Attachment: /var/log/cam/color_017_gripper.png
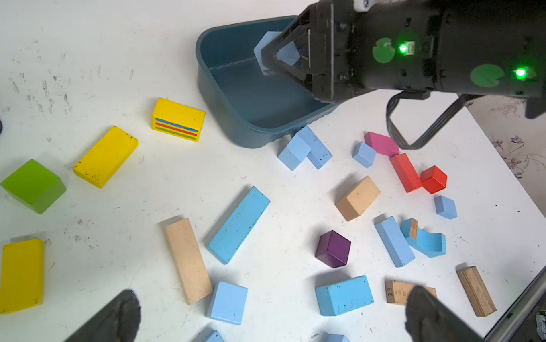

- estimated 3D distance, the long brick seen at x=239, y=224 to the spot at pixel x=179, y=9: 346 mm
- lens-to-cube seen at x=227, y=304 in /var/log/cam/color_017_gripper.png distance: 267 mm
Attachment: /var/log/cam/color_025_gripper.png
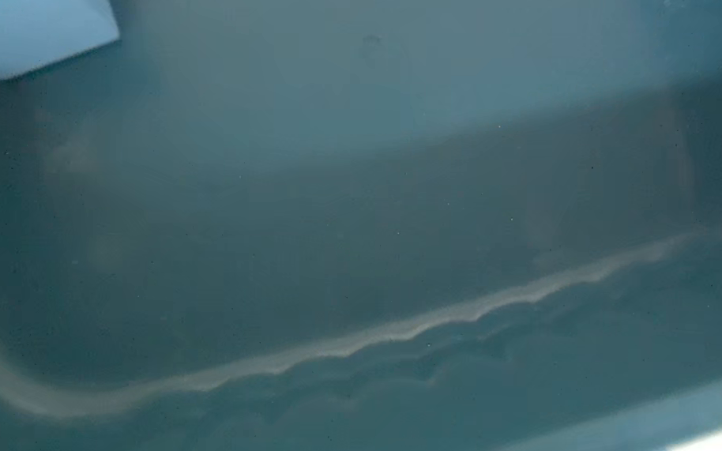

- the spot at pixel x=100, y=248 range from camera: 128 mm
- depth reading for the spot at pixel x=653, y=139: 131 mm
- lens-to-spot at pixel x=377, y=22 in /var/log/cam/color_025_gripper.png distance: 134 mm
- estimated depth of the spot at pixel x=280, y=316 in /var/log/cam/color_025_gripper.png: 126 mm
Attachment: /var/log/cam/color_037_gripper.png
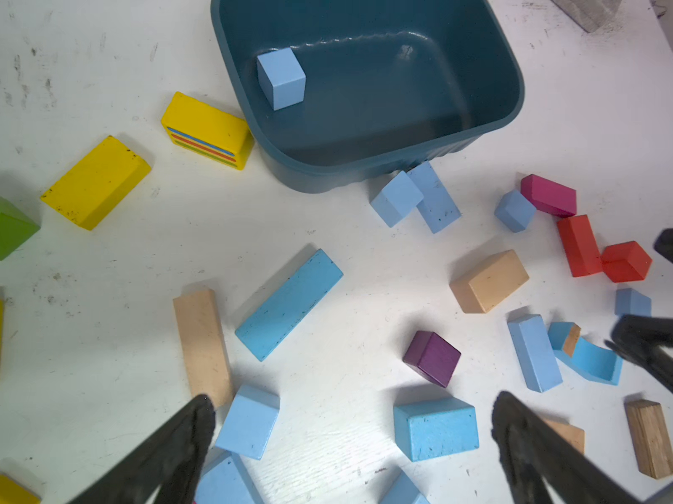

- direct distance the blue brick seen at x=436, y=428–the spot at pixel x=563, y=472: 164 mm
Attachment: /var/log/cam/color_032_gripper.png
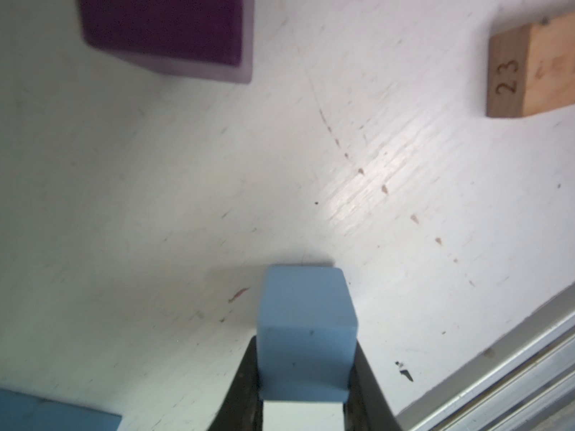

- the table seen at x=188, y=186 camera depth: 86 mm
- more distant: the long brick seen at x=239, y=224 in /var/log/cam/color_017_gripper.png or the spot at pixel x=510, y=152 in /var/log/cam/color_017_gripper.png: the spot at pixel x=510, y=152 in /var/log/cam/color_017_gripper.png
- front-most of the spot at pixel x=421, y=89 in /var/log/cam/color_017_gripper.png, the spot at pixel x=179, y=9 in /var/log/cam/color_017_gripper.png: the spot at pixel x=421, y=89 in /var/log/cam/color_017_gripper.png
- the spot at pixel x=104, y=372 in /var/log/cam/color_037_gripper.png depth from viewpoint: 202 mm
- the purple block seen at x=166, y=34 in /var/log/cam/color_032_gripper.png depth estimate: 48 mm
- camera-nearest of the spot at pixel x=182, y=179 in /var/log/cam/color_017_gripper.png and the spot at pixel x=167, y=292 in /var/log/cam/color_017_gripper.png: the spot at pixel x=167, y=292 in /var/log/cam/color_017_gripper.png
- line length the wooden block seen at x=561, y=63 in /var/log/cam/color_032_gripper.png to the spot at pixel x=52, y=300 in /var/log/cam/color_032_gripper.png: 188 mm
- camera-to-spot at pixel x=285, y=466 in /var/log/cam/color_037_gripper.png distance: 210 mm
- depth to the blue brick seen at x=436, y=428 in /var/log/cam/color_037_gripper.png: 207 mm
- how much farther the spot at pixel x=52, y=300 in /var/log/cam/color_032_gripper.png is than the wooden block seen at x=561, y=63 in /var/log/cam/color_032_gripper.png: 32 mm
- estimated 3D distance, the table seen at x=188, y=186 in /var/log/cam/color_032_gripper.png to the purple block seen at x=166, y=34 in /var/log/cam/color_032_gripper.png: 46 mm
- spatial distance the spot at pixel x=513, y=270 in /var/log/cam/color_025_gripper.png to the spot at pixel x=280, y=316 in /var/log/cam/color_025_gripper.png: 57 mm
